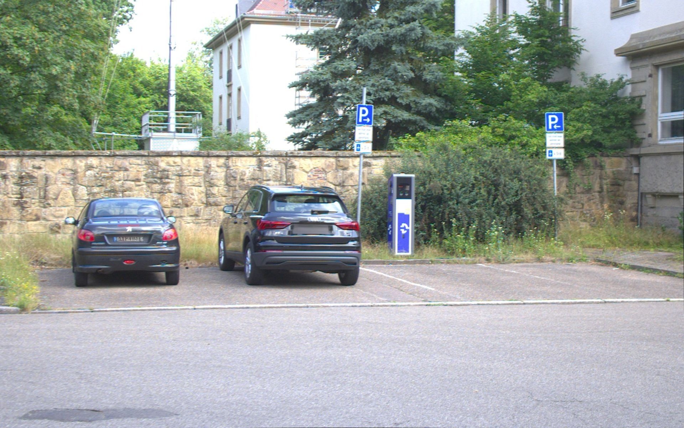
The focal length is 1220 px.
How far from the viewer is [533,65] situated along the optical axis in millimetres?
29704

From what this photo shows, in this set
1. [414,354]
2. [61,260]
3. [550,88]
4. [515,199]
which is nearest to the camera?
[414,354]

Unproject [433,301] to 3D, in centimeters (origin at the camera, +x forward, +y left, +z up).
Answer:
(1733, -133, -129)

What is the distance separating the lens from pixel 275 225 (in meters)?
19.1

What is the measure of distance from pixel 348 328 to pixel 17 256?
8370 mm

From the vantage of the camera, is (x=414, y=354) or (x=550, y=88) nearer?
(x=414, y=354)

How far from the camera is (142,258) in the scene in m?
18.8

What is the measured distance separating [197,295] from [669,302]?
22.3ft

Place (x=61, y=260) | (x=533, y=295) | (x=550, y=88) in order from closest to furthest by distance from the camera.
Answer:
1. (x=533, y=295)
2. (x=61, y=260)
3. (x=550, y=88)

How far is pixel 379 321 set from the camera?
45.6ft

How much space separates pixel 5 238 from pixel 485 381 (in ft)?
44.2

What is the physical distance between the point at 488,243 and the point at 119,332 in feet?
44.6

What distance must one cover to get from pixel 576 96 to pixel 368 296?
13.7 m

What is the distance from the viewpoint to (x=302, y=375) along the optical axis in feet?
30.8

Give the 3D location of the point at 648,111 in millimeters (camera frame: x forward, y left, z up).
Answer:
(29565, -7468, 2357)

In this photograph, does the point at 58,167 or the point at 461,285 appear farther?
the point at 58,167

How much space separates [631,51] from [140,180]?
12.4 metres

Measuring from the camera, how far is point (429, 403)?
8318mm

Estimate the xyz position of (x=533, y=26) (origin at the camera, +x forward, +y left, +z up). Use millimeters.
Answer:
(31589, -5007, 4699)

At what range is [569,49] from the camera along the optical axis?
103ft

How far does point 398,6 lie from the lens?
30.3 meters

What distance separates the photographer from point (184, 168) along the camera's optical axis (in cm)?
2664

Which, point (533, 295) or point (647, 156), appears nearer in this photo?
point (533, 295)
